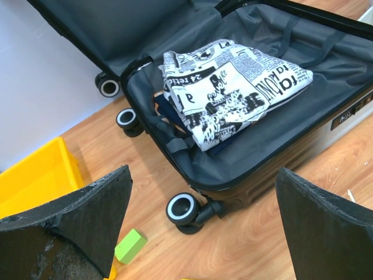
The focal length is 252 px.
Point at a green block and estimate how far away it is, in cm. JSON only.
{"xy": [131, 245], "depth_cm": 41.5}
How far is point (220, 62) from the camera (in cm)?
51.7
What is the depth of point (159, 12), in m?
0.56
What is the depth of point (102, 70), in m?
0.57
